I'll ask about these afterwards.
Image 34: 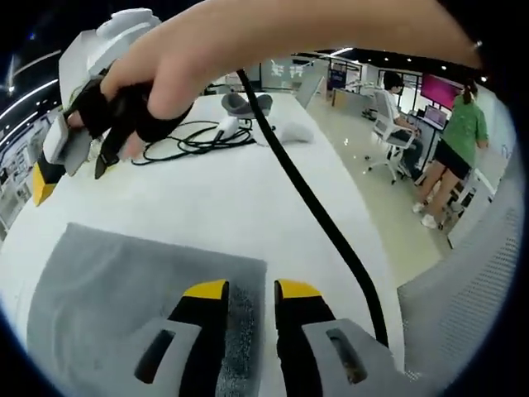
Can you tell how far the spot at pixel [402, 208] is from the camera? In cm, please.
About 142.3 cm
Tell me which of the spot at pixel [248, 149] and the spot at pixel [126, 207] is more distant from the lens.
The spot at pixel [248, 149]
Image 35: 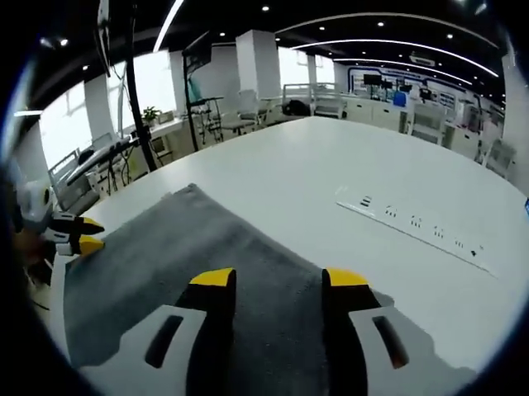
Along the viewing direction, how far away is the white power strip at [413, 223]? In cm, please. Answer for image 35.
About 18.2 cm
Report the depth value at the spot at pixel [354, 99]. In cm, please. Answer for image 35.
About 206.4 cm
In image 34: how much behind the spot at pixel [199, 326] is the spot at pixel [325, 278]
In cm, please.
About 7.8 cm
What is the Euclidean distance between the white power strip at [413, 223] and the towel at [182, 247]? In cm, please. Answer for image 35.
About 30.7 cm
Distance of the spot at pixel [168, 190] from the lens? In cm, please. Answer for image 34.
About 23.8 cm
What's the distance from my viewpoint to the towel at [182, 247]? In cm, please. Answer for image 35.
About 18.7 cm
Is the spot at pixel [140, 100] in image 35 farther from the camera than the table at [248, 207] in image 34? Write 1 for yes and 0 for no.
1
